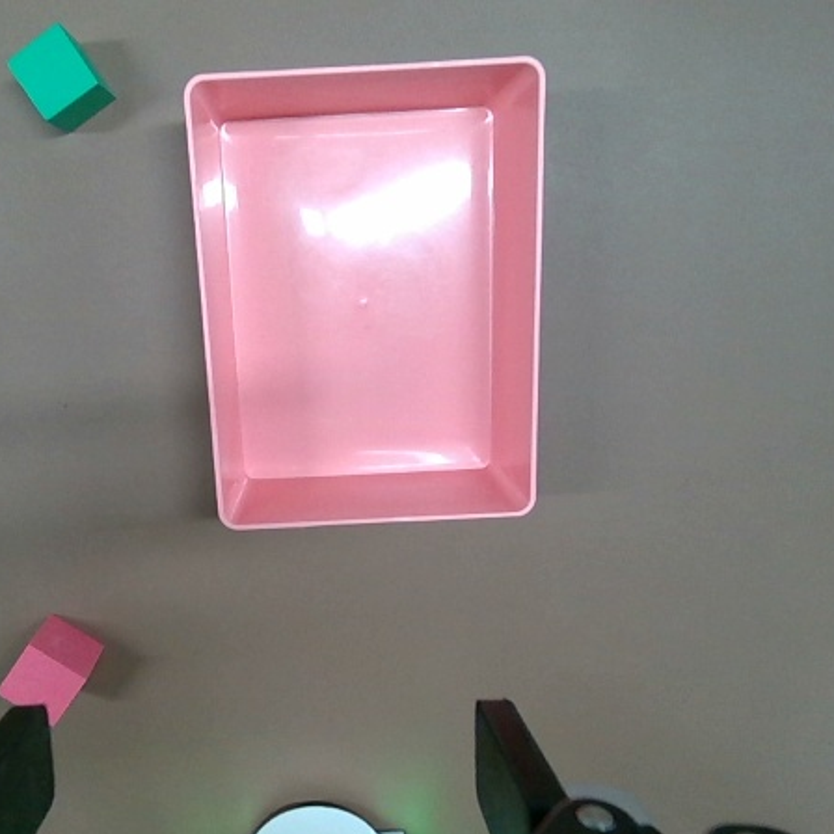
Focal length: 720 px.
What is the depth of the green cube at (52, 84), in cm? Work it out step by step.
Real span ~ 5.1 cm
Opposite edges: (32, 99), (88, 59)
Apparent span = sqrt((88 - 32)**2 + (99 - 59)**2) = 69 px
Distance = focal length * real span / apparent span = 720 * 5.1 / 69 = 53.2 cm
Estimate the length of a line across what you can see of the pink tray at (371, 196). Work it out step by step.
Real span ~ 32.4 cm
Opposite edges: (363, 68), (388, 519)
Apparent span = sqrt((388 - 363)**2 + (519 - 68)**2) = 452 px
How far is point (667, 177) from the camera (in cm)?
58.0
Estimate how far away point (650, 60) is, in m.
0.558
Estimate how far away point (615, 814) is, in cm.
10.3
